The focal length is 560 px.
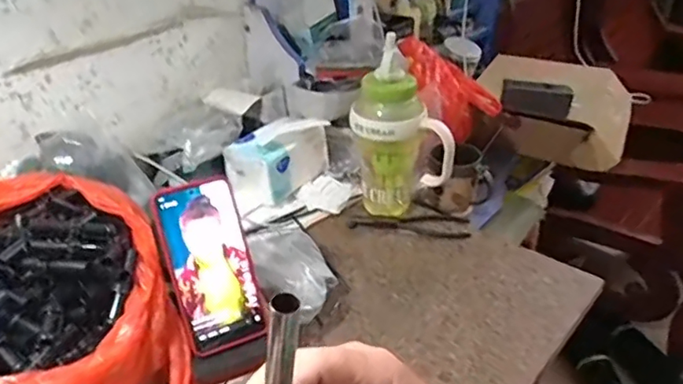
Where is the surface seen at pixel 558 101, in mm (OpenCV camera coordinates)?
(416, -173, 1073)

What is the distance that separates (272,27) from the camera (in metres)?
0.962

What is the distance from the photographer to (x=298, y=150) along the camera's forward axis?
86.0 centimetres

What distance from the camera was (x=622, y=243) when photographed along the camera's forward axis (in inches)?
59.34

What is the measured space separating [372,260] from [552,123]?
0.512 meters

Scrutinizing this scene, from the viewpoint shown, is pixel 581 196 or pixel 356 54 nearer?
pixel 356 54

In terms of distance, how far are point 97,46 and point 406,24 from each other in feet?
2.037

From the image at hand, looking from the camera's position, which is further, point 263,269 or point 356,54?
point 356,54

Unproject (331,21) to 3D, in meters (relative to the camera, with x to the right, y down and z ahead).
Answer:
(-0.018, -0.309, 1.016)

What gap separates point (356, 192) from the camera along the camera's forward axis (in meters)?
0.895

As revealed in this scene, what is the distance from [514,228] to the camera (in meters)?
1.192

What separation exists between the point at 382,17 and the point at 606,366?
105.1 cm

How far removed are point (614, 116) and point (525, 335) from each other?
770 millimetres

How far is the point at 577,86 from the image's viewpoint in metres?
1.263

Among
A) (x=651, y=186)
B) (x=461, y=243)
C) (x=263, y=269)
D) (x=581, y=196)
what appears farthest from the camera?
(x=581, y=196)

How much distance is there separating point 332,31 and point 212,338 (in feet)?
2.100

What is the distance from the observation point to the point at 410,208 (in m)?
0.875

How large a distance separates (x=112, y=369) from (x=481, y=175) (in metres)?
0.619

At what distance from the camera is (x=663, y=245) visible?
56.44 inches

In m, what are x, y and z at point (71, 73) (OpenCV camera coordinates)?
(-0.380, -0.166, 0.786)

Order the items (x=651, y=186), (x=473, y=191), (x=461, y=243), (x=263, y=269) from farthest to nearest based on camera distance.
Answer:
(x=651, y=186) > (x=473, y=191) > (x=461, y=243) > (x=263, y=269)

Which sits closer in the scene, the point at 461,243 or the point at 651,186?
the point at 461,243

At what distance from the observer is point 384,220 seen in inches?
32.98
